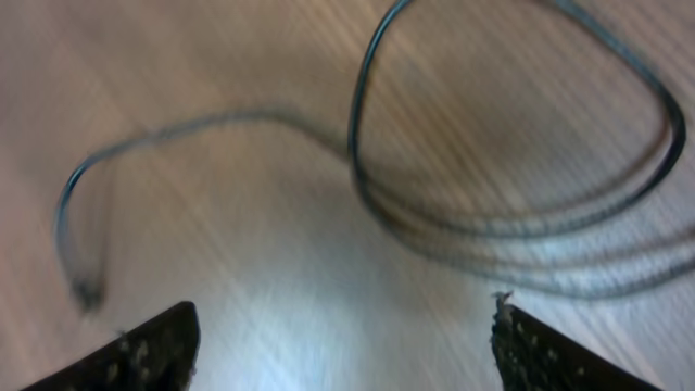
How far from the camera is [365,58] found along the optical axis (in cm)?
20.8

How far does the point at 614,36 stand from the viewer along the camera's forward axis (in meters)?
0.18

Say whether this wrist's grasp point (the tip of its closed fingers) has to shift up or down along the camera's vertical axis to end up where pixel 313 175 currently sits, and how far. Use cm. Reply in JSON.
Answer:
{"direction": "up", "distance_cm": 4.6}

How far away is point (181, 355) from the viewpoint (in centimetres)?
8.7

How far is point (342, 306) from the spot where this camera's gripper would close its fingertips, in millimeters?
119

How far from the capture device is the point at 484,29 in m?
0.19

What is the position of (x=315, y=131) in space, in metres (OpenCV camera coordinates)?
(-0.020, -0.039, 0.216)

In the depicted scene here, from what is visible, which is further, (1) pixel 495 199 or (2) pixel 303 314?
(2) pixel 303 314

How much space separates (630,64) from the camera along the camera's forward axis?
17.4 centimetres

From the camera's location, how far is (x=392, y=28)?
0.670 ft

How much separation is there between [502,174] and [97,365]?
0.18 metres

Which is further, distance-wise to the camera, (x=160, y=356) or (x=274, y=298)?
(x=274, y=298)

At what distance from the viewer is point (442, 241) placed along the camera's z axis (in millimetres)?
196

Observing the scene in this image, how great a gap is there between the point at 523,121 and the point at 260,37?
0.17 meters

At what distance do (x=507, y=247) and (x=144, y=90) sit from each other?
0.848 ft

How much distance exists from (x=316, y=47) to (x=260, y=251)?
132 millimetres

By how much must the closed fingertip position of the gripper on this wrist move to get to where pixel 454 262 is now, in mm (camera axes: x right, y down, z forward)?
(59, 3, 99)

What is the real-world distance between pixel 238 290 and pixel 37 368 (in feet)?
0.63

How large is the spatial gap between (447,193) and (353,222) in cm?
5.6

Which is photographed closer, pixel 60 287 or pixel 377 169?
pixel 377 169

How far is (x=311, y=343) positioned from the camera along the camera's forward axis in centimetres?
21.5

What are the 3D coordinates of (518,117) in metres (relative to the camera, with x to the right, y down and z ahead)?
(0.090, -0.042, 0.187)

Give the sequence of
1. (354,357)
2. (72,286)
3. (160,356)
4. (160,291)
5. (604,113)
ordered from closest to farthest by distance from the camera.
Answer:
(160,356), (604,113), (354,357), (160,291), (72,286)

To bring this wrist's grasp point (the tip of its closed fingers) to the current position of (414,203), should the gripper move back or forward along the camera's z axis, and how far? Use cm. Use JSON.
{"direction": "forward", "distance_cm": 10.5}

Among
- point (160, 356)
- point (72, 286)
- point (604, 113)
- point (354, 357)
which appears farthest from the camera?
point (72, 286)

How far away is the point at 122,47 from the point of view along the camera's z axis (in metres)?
0.26

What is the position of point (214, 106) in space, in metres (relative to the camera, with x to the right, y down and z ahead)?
(-0.089, -0.059, 0.234)
